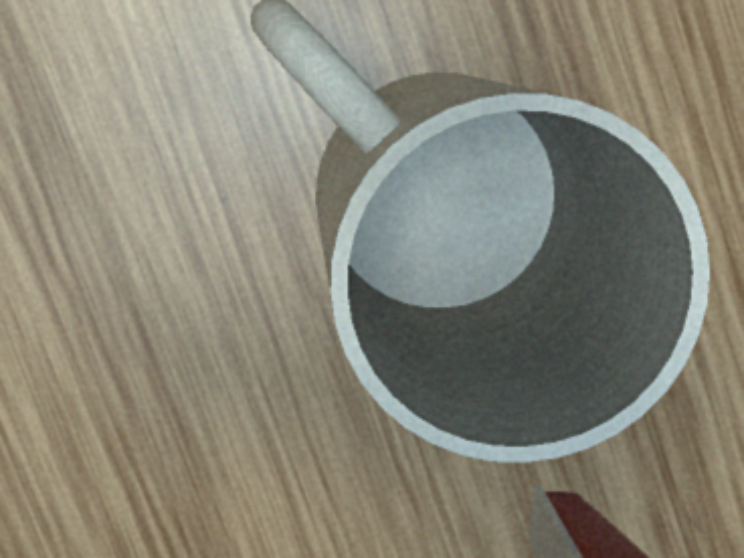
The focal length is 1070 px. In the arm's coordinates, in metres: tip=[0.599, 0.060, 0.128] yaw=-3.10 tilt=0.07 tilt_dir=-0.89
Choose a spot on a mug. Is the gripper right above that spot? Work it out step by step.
Mug: at (496, 253)
Going straight down, the gripper lands at: (232, 189)
Gap right in the image ≈ 0.073 m
Gap up in the image ≈ -0.016 m
Image right, in the arm's axes = (cos(yaw), sin(yaw)) = (cos(-3.10), sin(-3.10)) = (-0.999, -0.042)
Image up, in the arm's axes = (-sin(yaw), cos(yaw)) = (0.042, -0.999)
Move = gap right × image right + gap up × image up = 0.073 × (-0.999, -0.042) + (-0.016) × (0.042, -0.999) = (-0.074, 0.013) m
New position = tip + move = (0.599, 0.060) + (-0.074, 0.013) = (0.525, 0.073) m
Length of the move = √((-0.074)² + 0.013²) = 0.075 m
Lined up (within 0.02 m)? 0.075 ≥ 0.02, so no
